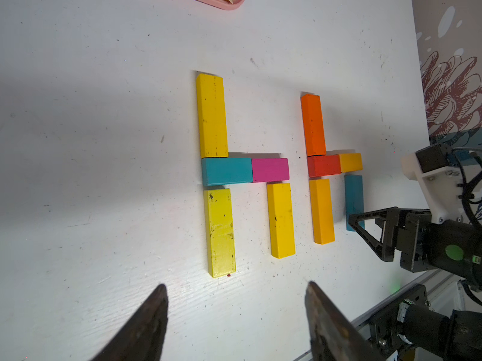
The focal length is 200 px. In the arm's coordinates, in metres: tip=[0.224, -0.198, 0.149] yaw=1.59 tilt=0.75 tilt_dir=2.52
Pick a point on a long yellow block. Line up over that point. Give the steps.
Long yellow block: pixel (279, 189)
Going straight down, the gripper lands at: (172, 242)
Offset right in the image ≈ 0.130 m
Offset up in the image ≈ 0.054 m
Image right, in the arm's axes = (cos(yaw), sin(yaw)) = (cos(1.59), sin(1.59)) = (-0.019, 1.000)
Image up, in the arm's axes = (-sin(yaw), cos(yaw)) = (-1.000, -0.019)
Move = offset right * image right + offset up * image up = 0.130 * (-0.019, 1.000) + 0.054 * (-1.000, -0.019) = (-0.056, 0.129) m
New position = tip + move = (0.224, -0.198) + (-0.056, 0.129) = (0.168, -0.069) m
Distance to move = sqrt((-0.056)^2 + 0.129^2) = 0.141 m
Already lined up (within 0.02 m)? 0.141 >= 0.02, so no
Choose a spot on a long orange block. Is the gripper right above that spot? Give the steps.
Long orange block: pixel (309, 100)
Going straight down, the gripper lands at: (172, 242)
Offset right in the image ≈ 0.195 m
Offset up in the image ≈ 0.182 m
Image right, in the arm's axes = (cos(yaw), sin(yaw)) = (cos(1.59), sin(1.59)) = (-0.019, 1.000)
Image up, in the arm's axes = (-sin(yaw), cos(yaw)) = (-1.000, -0.019)
Move = offset right * image right + offset up * image up = 0.195 * (-0.019, 1.000) + 0.182 * (-1.000, -0.019) = (-0.186, 0.192) m
New position = tip + move = (0.224, -0.198) + (-0.186, 0.192) = (0.038, -0.006) m
Distance to move = sqrt((-0.186)^2 + 0.192^2) = 0.267 m
Lined up (within 0.02 m)? 0.267 >= 0.02, so no
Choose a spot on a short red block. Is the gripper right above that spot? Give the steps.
Short red block: pixel (323, 164)
Going straight down, the gripper lands at: (172, 242)
Offset right in the image ≈ 0.218 m
Offset up in the image ≈ 0.092 m
Image right, in the arm's axes = (cos(yaw), sin(yaw)) = (cos(1.59), sin(1.59)) = (-0.019, 1.000)
Image up, in the arm's axes = (-sin(yaw), cos(yaw)) = (-1.000, -0.019)
Move = offset right * image right + offset up * image up = 0.218 * (-0.019, 1.000) + 0.092 * (-1.000, -0.019) = (-0.096, 0.216) m
New position = tip + move = (0.224, -0.198) + (-0.096, 0.216) = (0.128, 0.018) m
Distance to move = sqrt((-0.096)^2 + 0.216^2) = 0.236 m
Lined up (within 0.02 m)? 0.236 >= 0.02, so no
